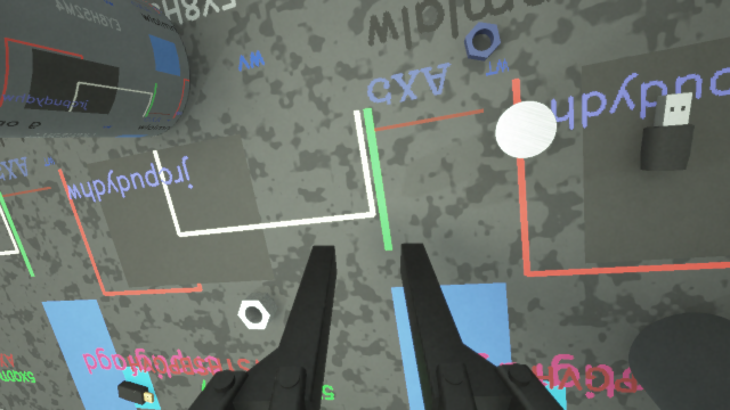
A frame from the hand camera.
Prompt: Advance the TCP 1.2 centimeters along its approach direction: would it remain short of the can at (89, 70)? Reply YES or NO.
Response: YES

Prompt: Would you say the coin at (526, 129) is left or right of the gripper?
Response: right

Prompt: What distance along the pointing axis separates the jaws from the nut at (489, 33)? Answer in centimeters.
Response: 4.5

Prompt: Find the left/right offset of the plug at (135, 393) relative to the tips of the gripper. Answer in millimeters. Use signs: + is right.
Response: -180

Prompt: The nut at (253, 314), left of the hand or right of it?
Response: left

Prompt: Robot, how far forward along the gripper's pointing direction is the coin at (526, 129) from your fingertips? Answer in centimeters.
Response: 3.4

